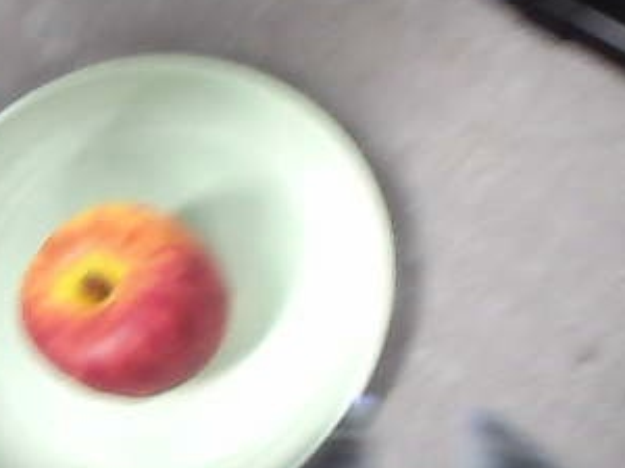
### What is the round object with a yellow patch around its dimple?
It looks like an apple.

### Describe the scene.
A red and yellow fruit sits in a shallow, round dish on a greyish surface. The image is a little blurry, and part of a dark object shows in the top right corner.

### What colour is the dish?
Pale green

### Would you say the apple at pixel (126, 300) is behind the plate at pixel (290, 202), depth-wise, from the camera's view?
No

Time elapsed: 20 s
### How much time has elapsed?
20 seconds have elapsed.

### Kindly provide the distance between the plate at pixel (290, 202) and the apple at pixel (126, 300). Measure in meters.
Around 0.099 meters

